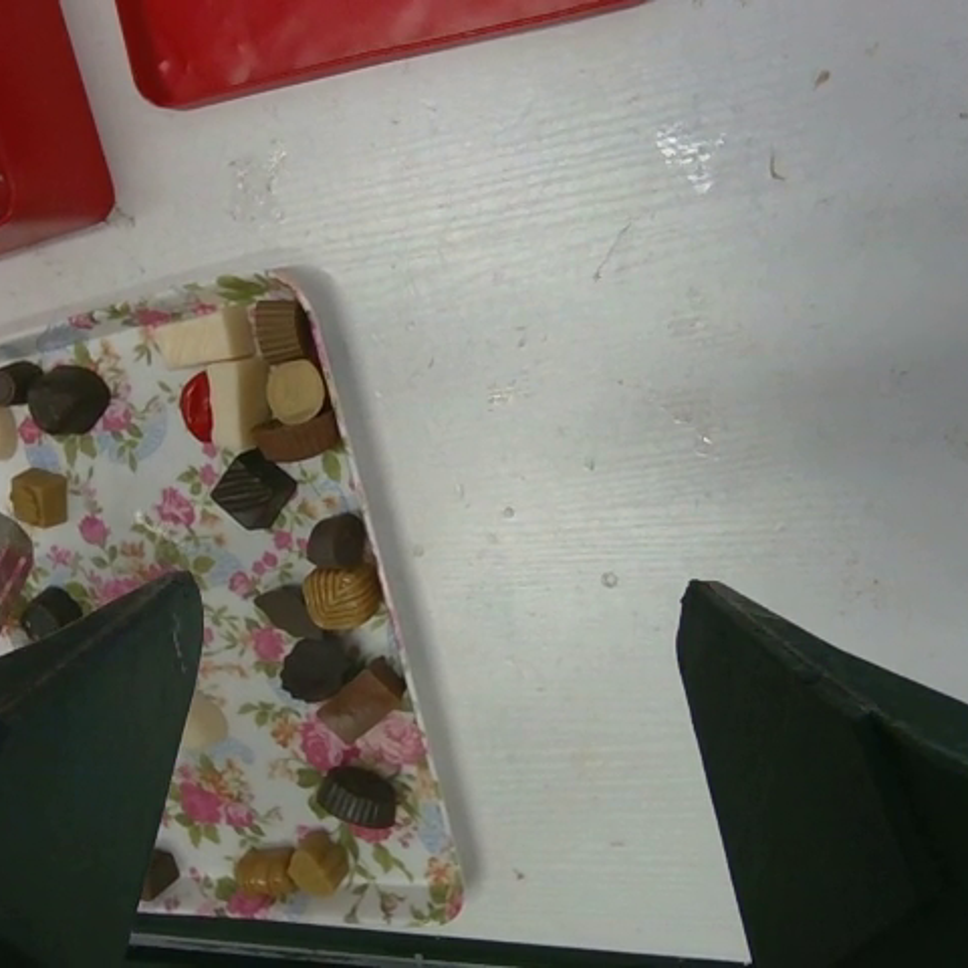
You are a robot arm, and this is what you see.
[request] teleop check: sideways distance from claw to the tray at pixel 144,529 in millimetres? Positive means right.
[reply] -138
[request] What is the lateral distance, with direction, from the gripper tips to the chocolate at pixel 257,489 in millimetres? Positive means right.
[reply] -77
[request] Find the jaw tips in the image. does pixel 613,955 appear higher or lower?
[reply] lower
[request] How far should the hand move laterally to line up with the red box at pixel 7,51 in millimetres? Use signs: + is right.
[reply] -157
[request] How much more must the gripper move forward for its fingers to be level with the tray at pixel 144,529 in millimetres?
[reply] 158
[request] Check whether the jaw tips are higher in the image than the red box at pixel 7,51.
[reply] no
